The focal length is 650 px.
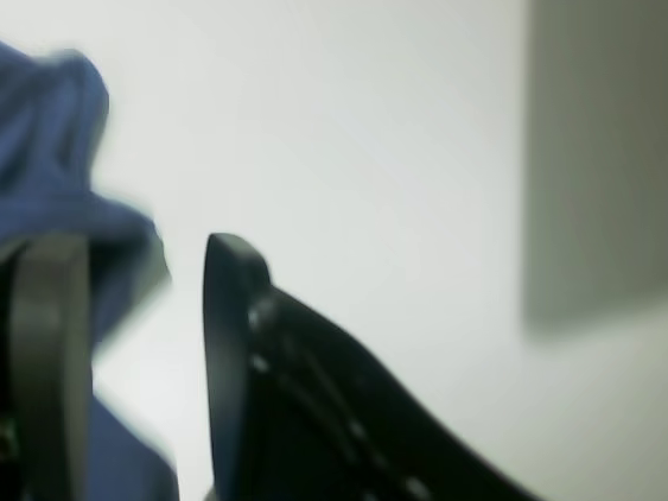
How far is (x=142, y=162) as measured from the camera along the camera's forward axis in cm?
27.8

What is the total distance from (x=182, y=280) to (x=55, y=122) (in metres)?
0.090

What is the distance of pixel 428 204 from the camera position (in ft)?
0.942

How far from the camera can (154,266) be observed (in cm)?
25.5

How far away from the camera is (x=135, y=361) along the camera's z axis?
237 mm

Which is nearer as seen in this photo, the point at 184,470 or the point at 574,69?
the point at 184,470

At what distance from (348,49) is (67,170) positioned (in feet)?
0.463

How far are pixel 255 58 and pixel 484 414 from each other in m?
0.184

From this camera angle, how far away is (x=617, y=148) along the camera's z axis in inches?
12.35

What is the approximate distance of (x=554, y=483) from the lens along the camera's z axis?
24.2 cm

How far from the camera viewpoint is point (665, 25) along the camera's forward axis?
34.9 centimetres

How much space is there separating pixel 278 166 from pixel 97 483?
151 millimetres

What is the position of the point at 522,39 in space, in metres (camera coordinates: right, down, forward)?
(0.081, -0.094, 0.335)

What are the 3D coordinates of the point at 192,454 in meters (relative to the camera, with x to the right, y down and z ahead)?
(-0.051, 0.073, 0.225)

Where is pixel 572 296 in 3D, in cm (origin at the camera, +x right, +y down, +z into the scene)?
(8.8, 1.9, 27.7)

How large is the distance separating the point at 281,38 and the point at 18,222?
5.93 inches

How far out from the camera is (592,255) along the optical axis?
0.942 ft

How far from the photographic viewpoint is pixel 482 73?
323mm

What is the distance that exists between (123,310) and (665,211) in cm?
22.1

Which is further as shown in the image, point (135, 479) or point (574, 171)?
point (574, 171)
